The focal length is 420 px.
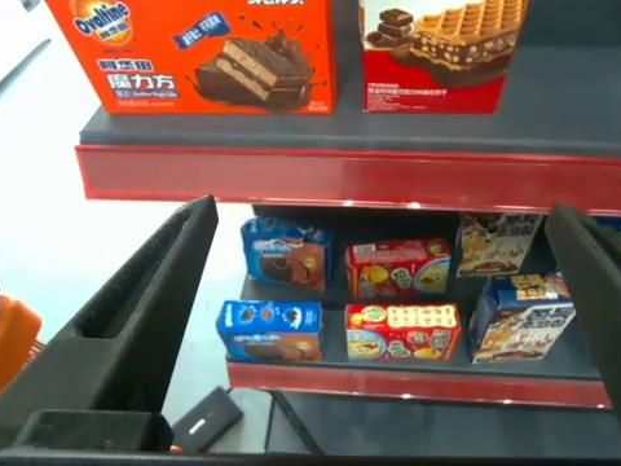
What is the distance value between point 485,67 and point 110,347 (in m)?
0.272

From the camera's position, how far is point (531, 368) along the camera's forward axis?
0.541 metres

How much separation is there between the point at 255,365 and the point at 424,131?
41.5 centimetres

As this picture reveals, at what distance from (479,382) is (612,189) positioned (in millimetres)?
360

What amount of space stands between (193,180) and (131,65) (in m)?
0.084

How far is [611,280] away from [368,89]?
22.8 cm

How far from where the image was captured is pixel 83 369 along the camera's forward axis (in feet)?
0.249

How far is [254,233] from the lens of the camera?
0.607 metres

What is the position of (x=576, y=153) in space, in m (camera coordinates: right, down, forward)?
(0.177, -0.053, 0.272)

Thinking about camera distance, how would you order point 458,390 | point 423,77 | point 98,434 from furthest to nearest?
point 458,390, point 423,77, point 98,434

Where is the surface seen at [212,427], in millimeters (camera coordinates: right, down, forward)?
(-204, 407, 914)

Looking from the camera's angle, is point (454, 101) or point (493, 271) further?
point (493, 271)

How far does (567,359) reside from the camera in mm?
542

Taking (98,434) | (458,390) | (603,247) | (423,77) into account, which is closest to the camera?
(98,434)

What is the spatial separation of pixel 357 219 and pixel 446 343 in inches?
8.35

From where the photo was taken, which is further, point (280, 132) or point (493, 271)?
point (493, 271)

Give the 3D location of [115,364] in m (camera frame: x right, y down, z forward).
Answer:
(-0.034, 0.023, 0.078)

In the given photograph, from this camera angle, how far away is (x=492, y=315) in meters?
0.486

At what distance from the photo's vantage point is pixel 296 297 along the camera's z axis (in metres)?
0.640

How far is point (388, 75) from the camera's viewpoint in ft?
0.921

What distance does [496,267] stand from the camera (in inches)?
24.05

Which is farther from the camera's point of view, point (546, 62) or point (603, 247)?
point (546, 62)

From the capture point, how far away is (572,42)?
0.359m
